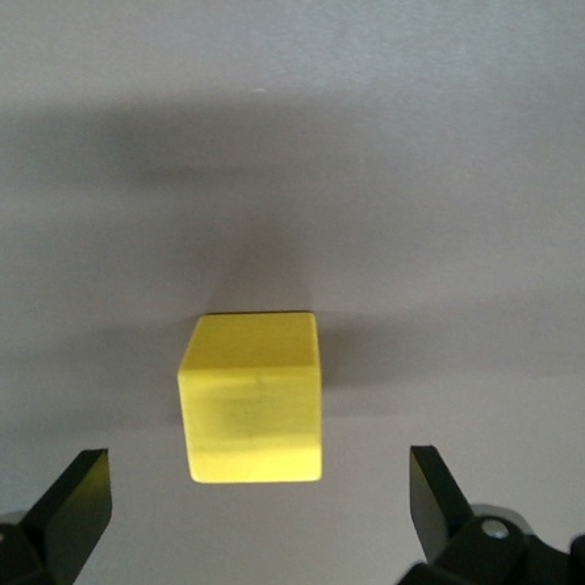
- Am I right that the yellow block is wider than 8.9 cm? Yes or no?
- No
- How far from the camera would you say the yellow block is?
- The depth at the yellow block is 17.3 cm.
